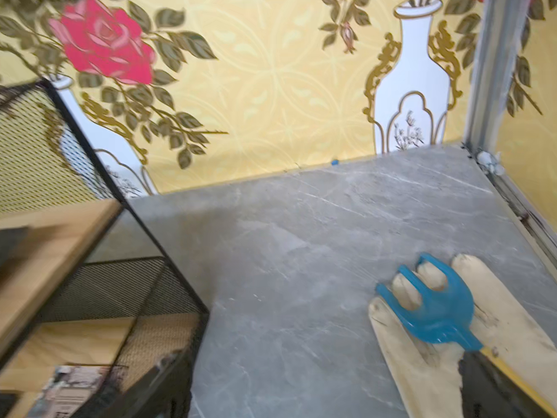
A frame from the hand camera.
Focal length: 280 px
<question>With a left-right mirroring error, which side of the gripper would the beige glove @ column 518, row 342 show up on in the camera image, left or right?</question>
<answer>left</answer>
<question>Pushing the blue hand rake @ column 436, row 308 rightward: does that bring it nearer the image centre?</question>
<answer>no</answer>
